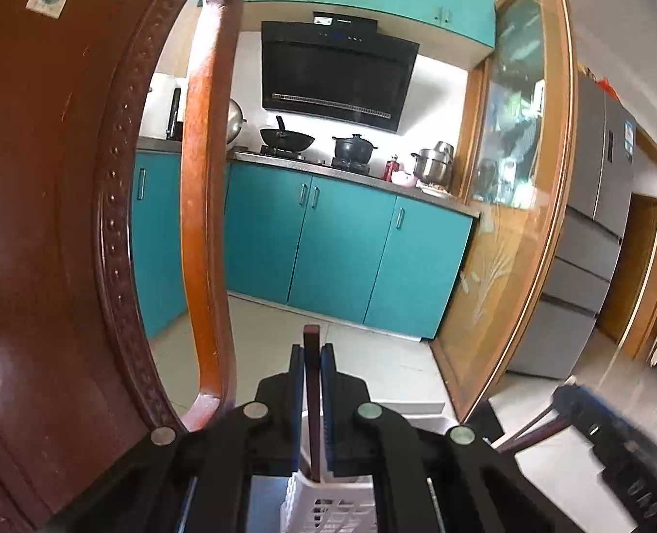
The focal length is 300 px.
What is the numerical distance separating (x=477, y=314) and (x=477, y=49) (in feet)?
5.047

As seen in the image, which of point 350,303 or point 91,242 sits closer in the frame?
point 91,242

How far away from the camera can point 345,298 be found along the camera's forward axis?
1551 millimetres

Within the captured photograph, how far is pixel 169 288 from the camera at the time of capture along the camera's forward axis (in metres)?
1.046

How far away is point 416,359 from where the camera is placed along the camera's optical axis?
1445mm

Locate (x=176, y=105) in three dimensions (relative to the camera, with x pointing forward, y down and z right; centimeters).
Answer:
(85.0, -58.5, -53.1)

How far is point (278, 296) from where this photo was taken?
157.0 centimetres

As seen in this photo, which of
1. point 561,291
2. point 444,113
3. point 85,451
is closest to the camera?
point 85,451

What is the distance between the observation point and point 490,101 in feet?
4.497

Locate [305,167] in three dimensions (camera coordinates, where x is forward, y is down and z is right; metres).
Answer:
(1.361, -0.473, -0.106)

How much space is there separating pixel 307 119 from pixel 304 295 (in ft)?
3.617

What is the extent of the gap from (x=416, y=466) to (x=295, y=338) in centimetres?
135.4

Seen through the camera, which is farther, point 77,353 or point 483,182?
point 483,182

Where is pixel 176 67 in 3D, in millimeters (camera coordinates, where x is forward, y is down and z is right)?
(1282, -1176, -854)

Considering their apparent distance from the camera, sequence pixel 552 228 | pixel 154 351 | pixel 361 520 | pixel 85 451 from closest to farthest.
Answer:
pixel 85 451
pixel 361 520
pixel 552 228
pixel 154 351

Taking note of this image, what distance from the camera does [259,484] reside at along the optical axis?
26.0cm

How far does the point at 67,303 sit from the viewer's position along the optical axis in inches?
4.01

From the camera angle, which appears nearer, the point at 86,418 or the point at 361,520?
the point at 86,418

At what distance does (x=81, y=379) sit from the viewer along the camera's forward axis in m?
0.107

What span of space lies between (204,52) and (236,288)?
1.477m

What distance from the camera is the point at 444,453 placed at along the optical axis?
0.062m

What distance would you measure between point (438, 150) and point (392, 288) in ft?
2.979

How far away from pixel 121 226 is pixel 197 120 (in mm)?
111
